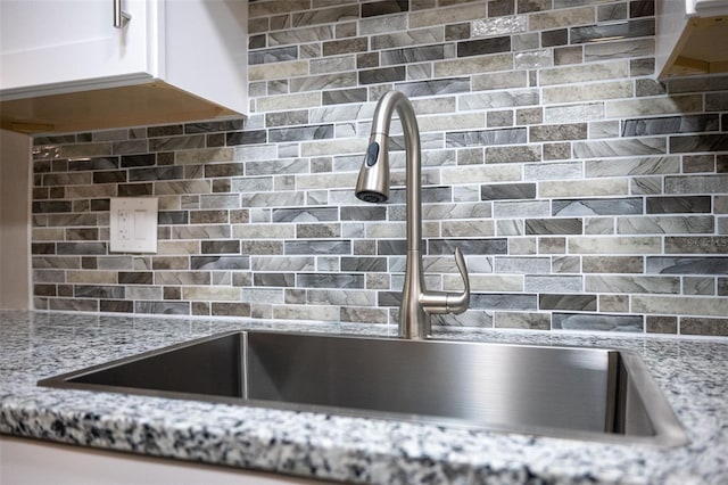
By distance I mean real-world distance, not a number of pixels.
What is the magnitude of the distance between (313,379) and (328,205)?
0.40 metres

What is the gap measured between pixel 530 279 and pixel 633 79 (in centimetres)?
43

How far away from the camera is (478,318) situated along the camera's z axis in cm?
111

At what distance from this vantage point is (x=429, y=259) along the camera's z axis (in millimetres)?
1146

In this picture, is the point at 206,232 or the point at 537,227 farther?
the point at 206,232

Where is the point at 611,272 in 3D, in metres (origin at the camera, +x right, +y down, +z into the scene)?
(0.48, 0.06, 1.04)

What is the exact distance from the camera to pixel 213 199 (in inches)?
52.3

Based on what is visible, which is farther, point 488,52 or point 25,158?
point 25,158

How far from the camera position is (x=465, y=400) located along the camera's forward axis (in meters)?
0.94

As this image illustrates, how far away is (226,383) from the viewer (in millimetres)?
1034

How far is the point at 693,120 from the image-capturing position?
100 centimetres

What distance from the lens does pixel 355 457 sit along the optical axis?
0.48 m

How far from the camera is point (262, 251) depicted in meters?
1.29

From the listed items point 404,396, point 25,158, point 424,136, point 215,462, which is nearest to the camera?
point 215,462

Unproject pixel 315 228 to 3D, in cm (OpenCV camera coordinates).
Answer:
(-11, -3, 124)

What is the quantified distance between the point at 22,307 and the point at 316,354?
0.96m

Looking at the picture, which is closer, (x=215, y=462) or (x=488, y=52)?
(x=215, y=462)

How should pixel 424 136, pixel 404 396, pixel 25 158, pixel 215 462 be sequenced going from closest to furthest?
pixel 215 462, pixel 404 396, pixel 424 136, pixel 25 158

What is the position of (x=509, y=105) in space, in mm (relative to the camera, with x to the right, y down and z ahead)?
(297, -281, 1105)

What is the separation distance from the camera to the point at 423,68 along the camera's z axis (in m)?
1.16

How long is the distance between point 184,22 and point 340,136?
1.30ft

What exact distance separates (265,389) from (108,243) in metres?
0.66

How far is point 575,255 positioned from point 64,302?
1.29m
